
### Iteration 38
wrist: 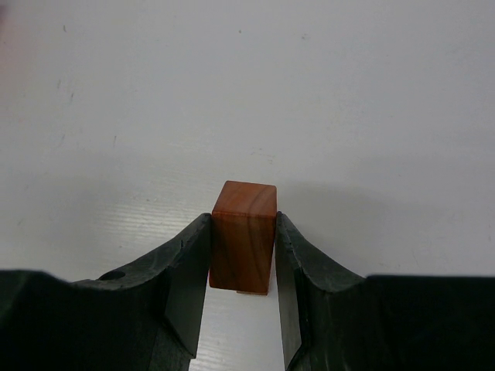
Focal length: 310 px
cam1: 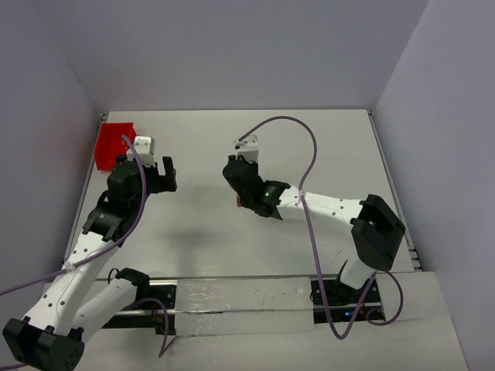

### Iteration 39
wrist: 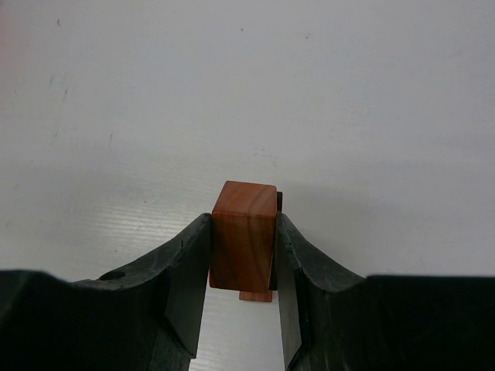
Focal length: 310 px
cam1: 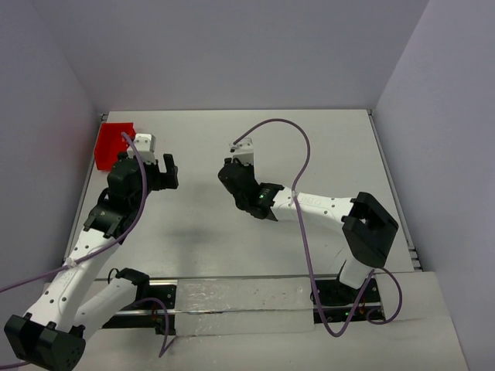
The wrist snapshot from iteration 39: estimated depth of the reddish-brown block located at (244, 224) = 5.5in
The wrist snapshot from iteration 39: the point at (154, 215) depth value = 12.2in
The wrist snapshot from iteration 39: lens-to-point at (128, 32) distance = 15.0in
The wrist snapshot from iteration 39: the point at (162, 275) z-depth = 3.0in
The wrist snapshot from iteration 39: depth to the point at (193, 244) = 4.1in
